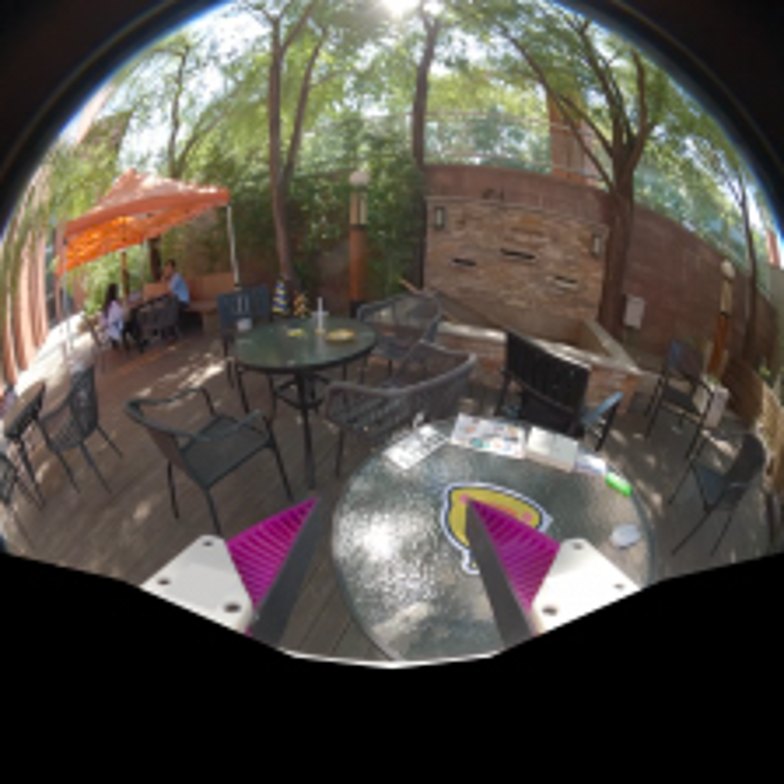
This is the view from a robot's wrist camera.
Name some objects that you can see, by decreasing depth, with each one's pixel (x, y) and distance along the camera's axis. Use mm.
- lamp post: [358, 183], 3001 mm
- black patio chair: [400, 323], 2695 mm
- black patio chair: [246, 302], 2278 mm
- round glass patio table: [292, 348], 1423 mm
- black patio chair: [222, 446], 1238 mm
- black patio chair: [551, 386], 1218 mm
- colorful magazine: [488, 435], 851 mm
- white book: [561, 453], 736 mm
- white computer mouse: [621, 537], 479 mm
- round glass patio table: [400, 575], 474 mm

